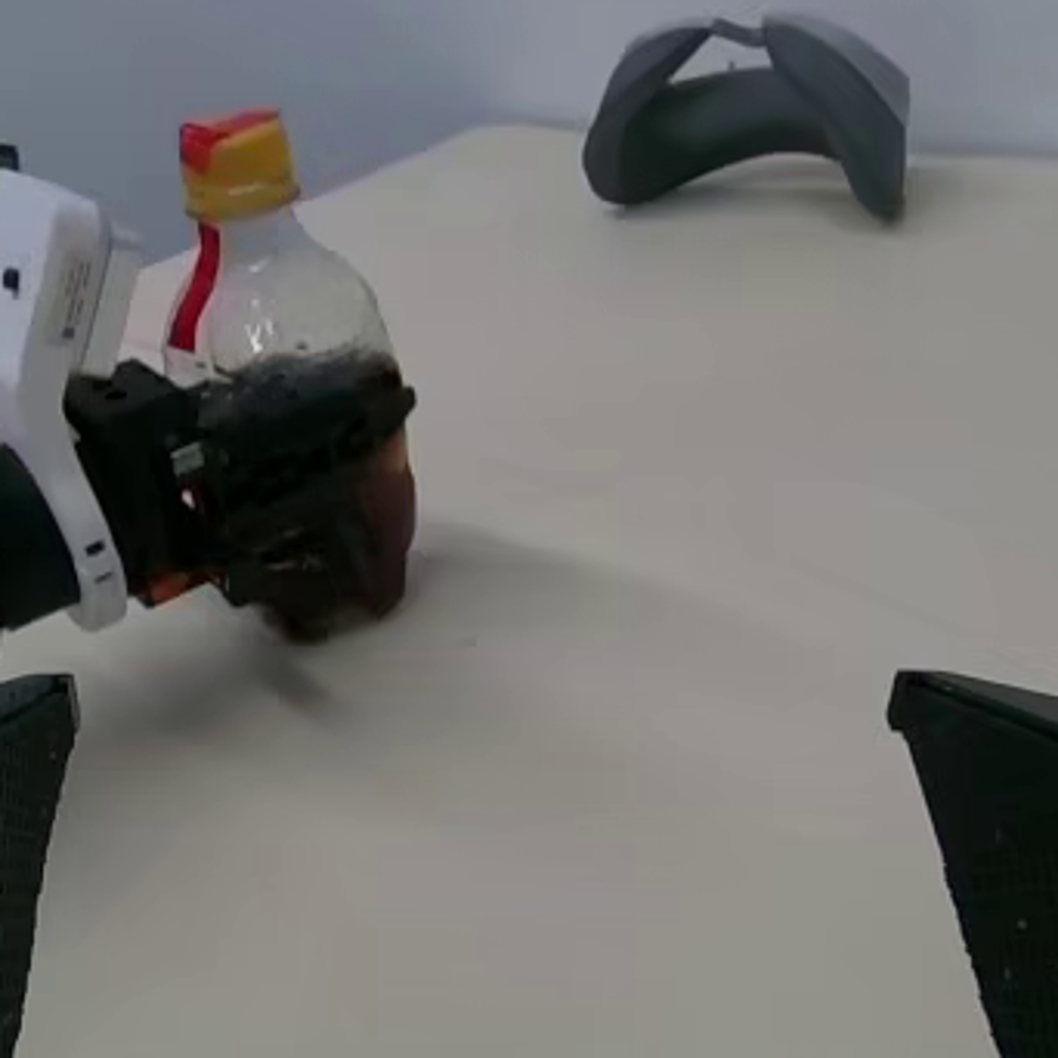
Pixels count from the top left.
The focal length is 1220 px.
**Question:** Ignore everything else; how wide is the yellow cap?
**Answer:** About 2.9 cm

